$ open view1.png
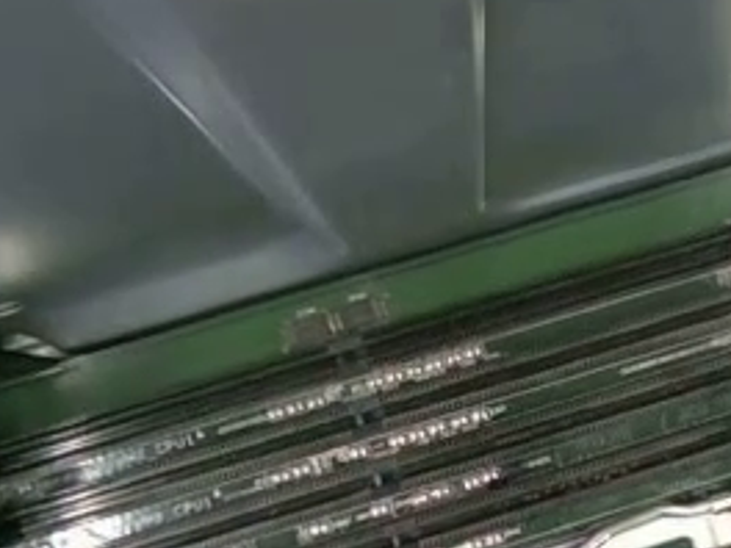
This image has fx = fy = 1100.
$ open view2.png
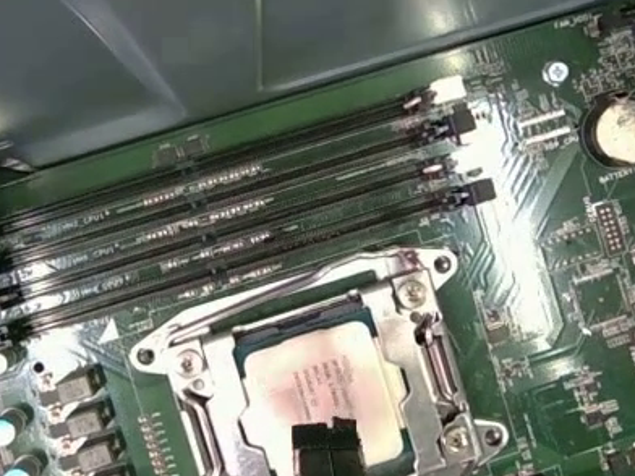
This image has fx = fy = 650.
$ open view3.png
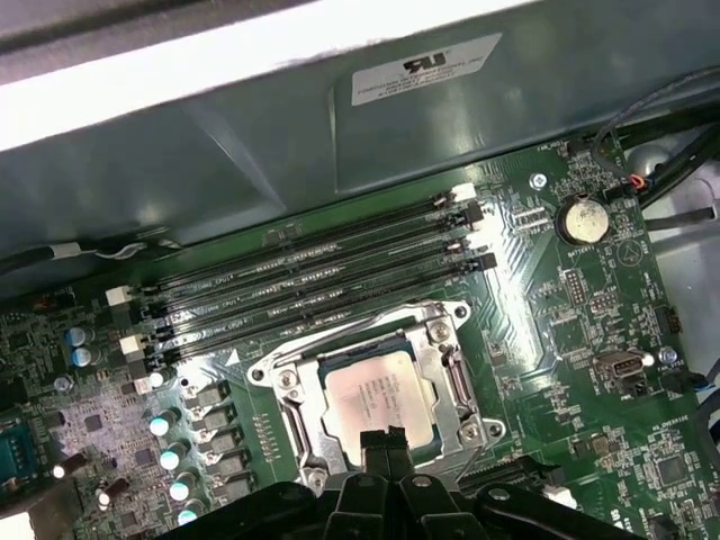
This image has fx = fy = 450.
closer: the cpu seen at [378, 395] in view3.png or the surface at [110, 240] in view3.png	the surface at [110, 240] in view3.png
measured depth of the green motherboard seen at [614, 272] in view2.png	21cm
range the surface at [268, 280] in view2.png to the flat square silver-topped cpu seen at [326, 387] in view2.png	4cm
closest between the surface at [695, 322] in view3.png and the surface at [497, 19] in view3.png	the surface at [497, 19] in view3.png
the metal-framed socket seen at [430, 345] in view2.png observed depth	20cm
